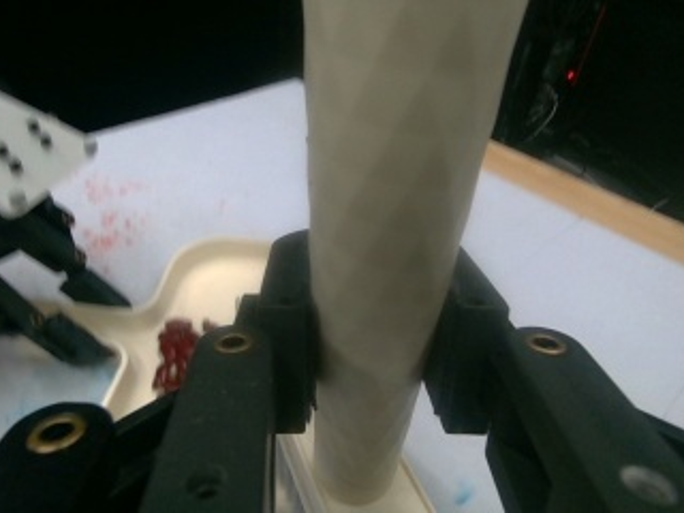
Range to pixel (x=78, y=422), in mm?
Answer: 57 mm
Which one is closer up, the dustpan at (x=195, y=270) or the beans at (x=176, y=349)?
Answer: the beans
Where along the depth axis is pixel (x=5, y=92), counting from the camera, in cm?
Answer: 18.9 cm
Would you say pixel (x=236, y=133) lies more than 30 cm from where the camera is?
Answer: yep
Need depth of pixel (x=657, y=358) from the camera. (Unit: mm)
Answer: 290 mm
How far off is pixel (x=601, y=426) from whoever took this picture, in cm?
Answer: 5.6 cm
